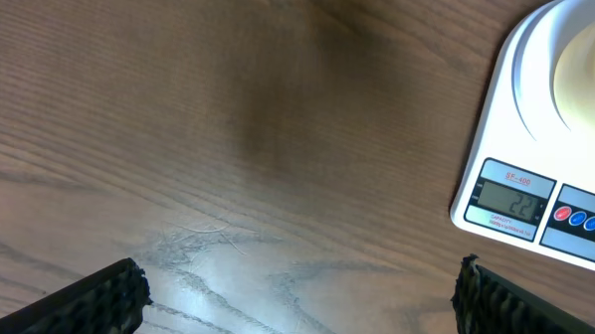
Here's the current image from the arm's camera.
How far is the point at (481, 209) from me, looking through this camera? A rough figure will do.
approx. 26 centimeters
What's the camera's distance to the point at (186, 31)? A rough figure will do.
approx. 26 centimeters
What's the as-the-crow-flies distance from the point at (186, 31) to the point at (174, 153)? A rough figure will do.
approx. 10 centimeters
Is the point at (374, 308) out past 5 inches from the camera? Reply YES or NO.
YES
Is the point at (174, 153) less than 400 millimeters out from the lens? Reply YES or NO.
YES
